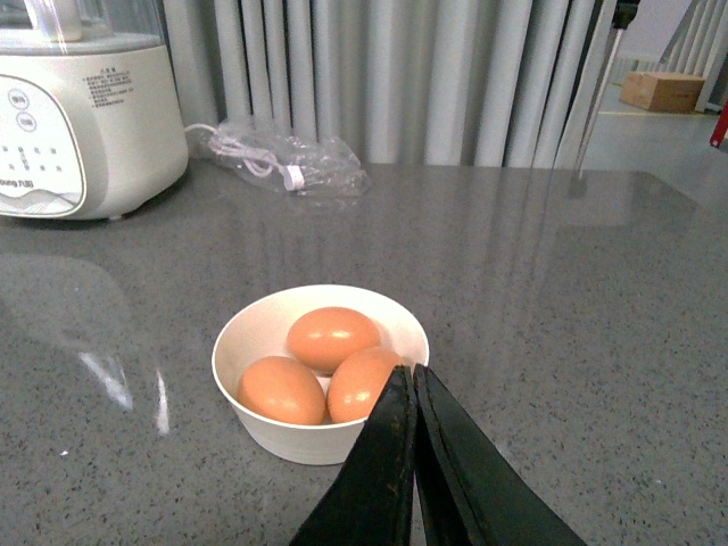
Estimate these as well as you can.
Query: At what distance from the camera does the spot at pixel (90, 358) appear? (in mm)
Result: 307 millimetres
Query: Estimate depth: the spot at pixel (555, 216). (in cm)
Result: 53 centimetres
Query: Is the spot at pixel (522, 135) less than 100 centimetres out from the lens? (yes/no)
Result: yes
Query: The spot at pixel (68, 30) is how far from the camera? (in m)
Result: 0.40 metres
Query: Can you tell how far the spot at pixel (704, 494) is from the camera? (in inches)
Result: 9 inches
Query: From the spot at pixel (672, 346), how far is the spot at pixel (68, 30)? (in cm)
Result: 57 centimetres
